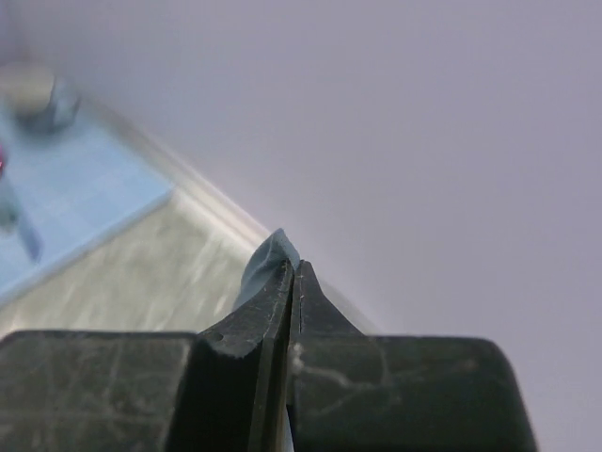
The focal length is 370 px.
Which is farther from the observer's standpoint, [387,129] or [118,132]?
[118,132]

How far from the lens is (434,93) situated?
0.337 meters

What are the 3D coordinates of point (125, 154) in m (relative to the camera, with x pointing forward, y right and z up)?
(0.649, -0.323, 0.122)

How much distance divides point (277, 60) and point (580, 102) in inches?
11.41

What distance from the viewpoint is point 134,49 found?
1.738 ft

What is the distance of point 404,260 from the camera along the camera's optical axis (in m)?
0.490

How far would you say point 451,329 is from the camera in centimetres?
51.8

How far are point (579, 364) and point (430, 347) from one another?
20.22 inches

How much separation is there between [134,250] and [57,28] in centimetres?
37.4

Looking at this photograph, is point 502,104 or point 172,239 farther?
point 172,239

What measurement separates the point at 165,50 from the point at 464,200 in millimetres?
431

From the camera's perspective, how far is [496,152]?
1.106 ft

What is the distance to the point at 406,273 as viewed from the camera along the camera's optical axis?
19.79 inches

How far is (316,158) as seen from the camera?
0.470 metres

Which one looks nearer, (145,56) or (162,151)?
(145,56)

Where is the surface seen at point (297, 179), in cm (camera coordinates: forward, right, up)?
(51.5, -1.5, 6.2)

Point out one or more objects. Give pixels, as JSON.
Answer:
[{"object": "cloth", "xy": [274, 259]}]

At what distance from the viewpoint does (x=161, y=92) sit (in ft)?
1.848
